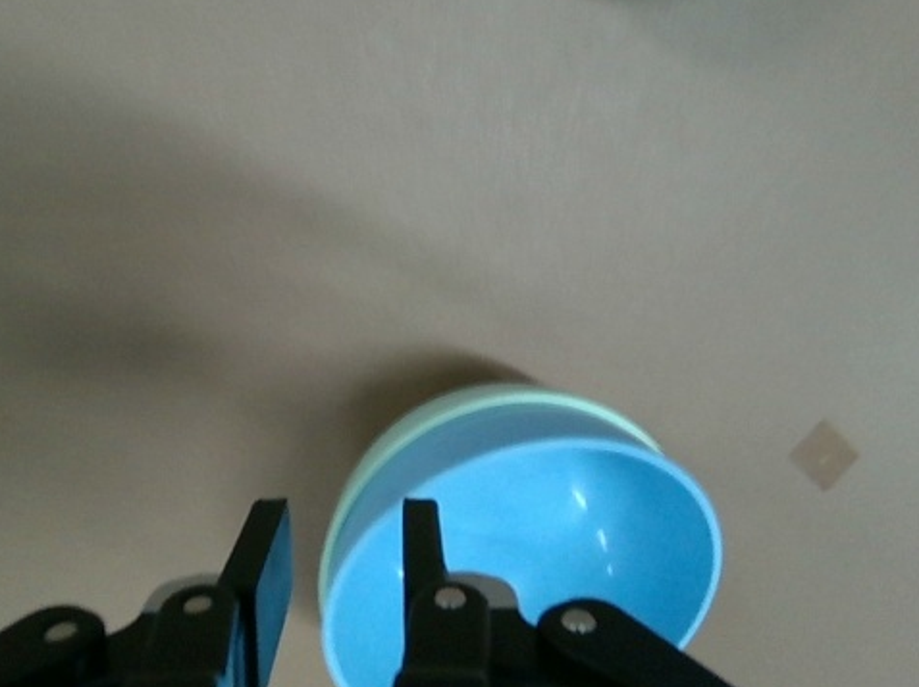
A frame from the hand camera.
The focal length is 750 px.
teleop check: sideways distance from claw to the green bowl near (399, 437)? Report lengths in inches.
0.5in right.
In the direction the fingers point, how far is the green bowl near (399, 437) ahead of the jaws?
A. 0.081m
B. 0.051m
A
